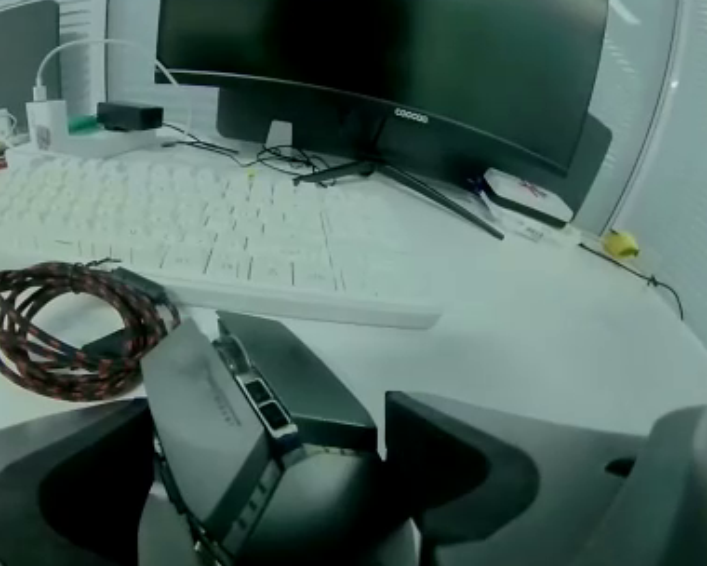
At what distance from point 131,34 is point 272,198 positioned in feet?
1.47

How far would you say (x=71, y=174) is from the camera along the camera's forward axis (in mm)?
140

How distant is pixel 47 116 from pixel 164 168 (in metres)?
0.17

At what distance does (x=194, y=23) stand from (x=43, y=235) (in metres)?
0.27

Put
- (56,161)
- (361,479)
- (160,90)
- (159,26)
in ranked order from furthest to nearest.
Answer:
(160,90) → (159,26) → (56,161) → (361,479)

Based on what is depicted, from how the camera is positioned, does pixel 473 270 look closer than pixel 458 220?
Yes

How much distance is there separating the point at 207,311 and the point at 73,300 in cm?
7.7

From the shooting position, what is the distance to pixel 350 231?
0.20 meters

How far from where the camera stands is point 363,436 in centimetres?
9.9

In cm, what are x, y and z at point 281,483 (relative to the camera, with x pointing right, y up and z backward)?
(-1.9, -6.3, -7.6)

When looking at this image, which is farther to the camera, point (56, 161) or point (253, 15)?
point (253, 15)

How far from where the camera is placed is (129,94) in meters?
0.32

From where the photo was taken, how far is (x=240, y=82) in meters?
0.25

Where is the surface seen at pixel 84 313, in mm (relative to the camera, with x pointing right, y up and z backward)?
(-134, -18, -101)

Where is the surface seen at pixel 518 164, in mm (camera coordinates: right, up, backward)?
(306, 205, -477)

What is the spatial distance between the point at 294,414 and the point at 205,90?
1.631 feet

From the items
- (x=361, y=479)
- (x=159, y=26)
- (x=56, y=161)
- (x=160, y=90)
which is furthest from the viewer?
(x=160, y=90)

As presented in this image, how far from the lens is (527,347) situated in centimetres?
21.7

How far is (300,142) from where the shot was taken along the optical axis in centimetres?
41.6

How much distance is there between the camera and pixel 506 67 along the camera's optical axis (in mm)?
306

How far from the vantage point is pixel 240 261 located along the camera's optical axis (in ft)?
0.48

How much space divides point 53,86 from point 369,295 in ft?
2.02

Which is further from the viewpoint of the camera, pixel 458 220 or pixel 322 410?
pixel 458 220
